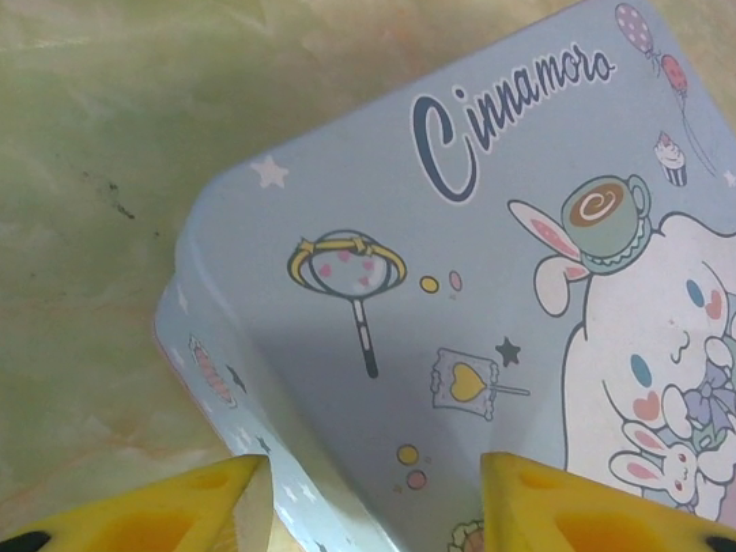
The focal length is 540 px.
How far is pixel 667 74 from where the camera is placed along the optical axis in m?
0.166

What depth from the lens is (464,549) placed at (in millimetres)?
90

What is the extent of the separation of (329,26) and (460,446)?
0.561 feet

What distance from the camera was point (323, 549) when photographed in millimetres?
127

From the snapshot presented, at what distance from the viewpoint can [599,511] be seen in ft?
0.229

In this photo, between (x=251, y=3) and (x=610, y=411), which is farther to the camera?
(x=251, y=3)

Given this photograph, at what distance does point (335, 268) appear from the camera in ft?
0.302

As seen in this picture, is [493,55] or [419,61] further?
[419,61]

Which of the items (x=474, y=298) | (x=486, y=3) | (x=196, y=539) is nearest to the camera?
(x=196, y=539)

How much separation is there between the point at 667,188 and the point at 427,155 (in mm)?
82

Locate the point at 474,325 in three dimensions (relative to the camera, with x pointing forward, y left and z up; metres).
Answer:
(0.103, -0.020, -0.010)

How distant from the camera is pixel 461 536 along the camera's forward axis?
9.1 centimetres

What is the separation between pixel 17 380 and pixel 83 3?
0.371 ft

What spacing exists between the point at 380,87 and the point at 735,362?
15.1 cm

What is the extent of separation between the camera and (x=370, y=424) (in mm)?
88

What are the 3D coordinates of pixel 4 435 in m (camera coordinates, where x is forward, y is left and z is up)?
(0.124, 0.085, -0.038)

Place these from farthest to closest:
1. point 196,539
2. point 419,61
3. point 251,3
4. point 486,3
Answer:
point 486,3
point 419,61
point 251,3
point 196,539

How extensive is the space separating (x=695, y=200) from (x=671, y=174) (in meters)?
0.011

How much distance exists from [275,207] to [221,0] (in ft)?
0.431

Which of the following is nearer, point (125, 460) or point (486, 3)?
point (125, 460)

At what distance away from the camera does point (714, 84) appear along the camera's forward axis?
1.155 ft

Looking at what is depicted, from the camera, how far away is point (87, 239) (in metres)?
0.144

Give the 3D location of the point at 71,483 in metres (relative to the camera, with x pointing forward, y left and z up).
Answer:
(0.127, 0.072, -0.050)
